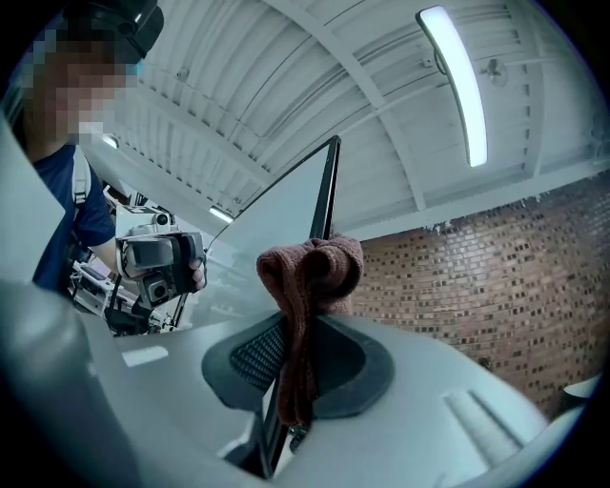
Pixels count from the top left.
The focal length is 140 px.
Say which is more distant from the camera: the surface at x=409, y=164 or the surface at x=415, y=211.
The surface at x=415, y=211
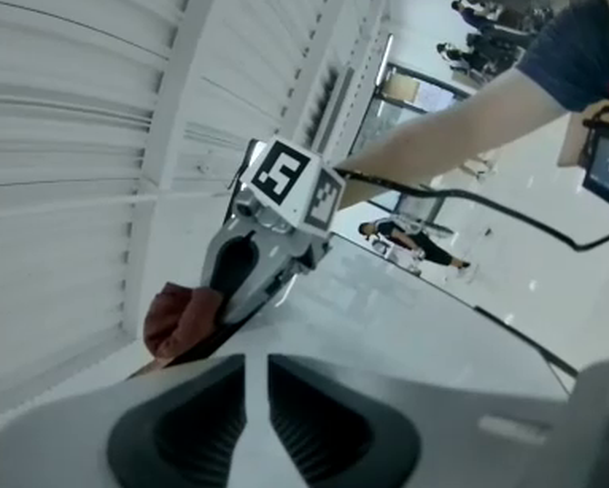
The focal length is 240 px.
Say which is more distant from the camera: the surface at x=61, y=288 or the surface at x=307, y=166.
The surface at x=61, y=288
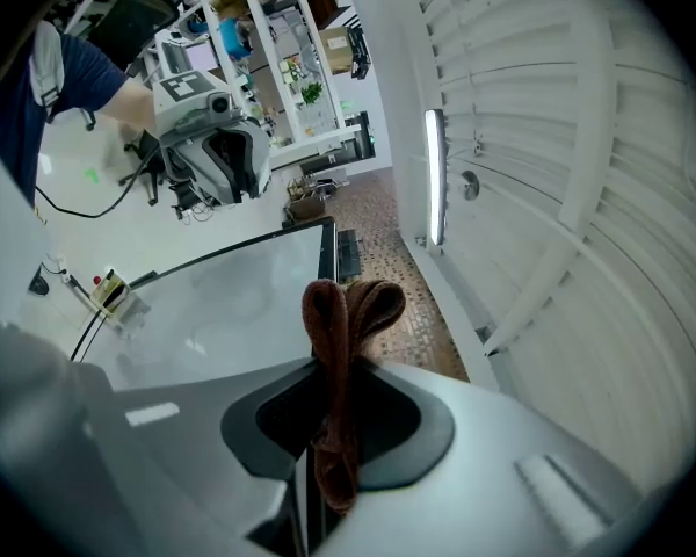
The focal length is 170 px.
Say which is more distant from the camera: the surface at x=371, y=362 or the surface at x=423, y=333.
The surface at x=423, y=333
